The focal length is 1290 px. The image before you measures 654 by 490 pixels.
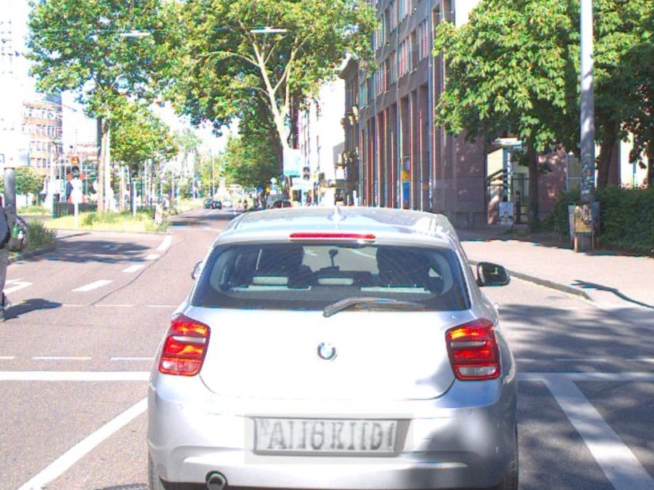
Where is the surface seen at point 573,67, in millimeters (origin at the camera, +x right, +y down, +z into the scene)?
(6982, -4797, 36182)

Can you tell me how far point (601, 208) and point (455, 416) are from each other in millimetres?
30363

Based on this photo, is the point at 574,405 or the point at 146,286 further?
the point at 146,286

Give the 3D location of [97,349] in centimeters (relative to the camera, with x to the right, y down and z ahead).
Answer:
(-227, 98, 1286)

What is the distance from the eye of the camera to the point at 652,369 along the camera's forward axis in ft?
37.8

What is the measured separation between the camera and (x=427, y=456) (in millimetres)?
5548

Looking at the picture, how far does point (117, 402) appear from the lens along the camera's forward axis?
932 cm

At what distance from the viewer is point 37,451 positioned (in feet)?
24.8

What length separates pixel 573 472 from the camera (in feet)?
23.4

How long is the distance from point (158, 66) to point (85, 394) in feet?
185

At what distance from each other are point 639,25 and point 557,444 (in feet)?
81.9

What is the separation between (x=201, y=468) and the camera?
224 inches

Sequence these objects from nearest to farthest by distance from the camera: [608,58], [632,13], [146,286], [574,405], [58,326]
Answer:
[574,405]
[58,326]
[146,286]
[632,13]
[608,58]

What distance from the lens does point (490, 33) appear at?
3567 cm

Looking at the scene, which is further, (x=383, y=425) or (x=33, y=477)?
(x=33, y=477)

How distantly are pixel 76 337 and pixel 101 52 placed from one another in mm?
47966

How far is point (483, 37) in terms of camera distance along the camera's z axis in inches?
1414

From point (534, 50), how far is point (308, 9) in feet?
140

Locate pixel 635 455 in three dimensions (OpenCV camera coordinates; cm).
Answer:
(180, 117, 753)

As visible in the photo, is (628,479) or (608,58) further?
(608,58)

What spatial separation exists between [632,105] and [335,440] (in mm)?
31058

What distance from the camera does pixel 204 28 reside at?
258 feet

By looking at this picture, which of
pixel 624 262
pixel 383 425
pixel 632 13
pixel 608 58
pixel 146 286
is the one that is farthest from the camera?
pixel 608 58
